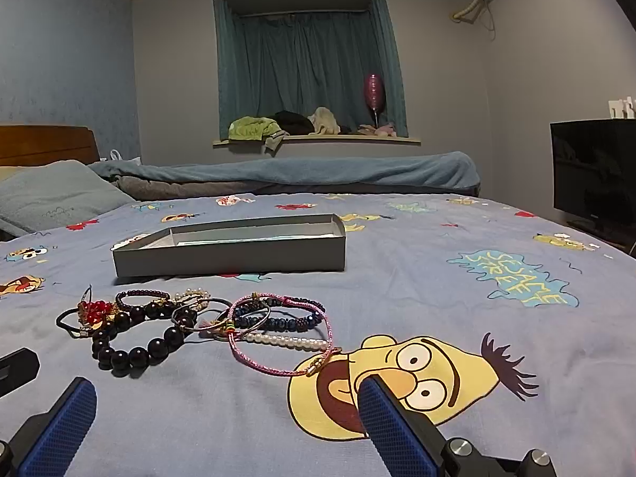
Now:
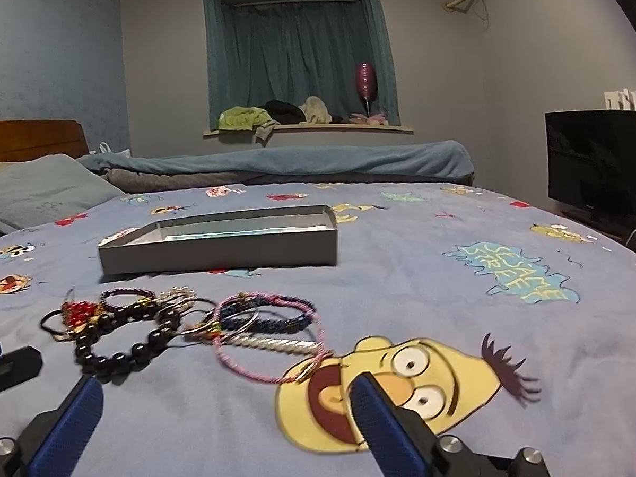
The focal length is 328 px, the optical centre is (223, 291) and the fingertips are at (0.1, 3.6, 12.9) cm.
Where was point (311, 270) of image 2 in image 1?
[320, 275]
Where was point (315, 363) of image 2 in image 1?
[324, 359]
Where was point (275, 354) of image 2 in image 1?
[286, 350]
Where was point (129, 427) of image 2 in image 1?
[146, 415]
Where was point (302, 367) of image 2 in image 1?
[311, 362]
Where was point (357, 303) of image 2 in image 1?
[364, 305]
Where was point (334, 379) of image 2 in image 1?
[342, 373]
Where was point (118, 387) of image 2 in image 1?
[135, 379]
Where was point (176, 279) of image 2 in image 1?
[190, 282]
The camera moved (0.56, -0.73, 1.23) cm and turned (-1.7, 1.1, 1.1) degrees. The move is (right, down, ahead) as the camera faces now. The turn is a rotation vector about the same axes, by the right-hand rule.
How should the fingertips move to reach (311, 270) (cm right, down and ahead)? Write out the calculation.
Same point in image 1: (320, 275)
Lens distortion: small
Corrected for the turn = (320, 275) rotated by (1.7, -1.1, -1.1) degrees = (313, 264)
Disparity in y = 264 - 270 = -6 px, too small to triangulate
Estimated depth ~ 32.1 cm
Right of the camera ~ 8.9 cm
Down from the camera ~ -2.1 cm
From the fingertips = (right, down, depth) - fingertips = (8.9, -2.1, 32.1) - (0.1, 3.6, 12.9) = (8.8, -5.7, 19.2) cm
Between the fingers? no
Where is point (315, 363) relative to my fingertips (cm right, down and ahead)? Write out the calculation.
Same point in image 1: (324, 359)
Lens distortion: small
Corrected for the turn = (324, 359) rotated by (1.7, -1.1, -1.1) degrees = (318, 347)
Disparity in y = 347 - 363 = -16 px
Pixels from centre = 347 - 291 = 56 px
Depth = (focal length * move down - pixels from centre * move ahead) / disparity = (328 * (-0.73) - 56 * 1.23) / (-16) = (-239.44 - 68.88) / (-16) = -308.32 / (-16) = 19.3 cm
Right of the camera ~ 5.6 cm
Down from the camera ~ 4.5 cm
From the fingertips = (right, down, depth) - fingertips = (5.6, 4.5, 19.3) - (0.1, 3.6, 12.9) = (5.5, 0.9, 6.4) cm
Between the fingers? no
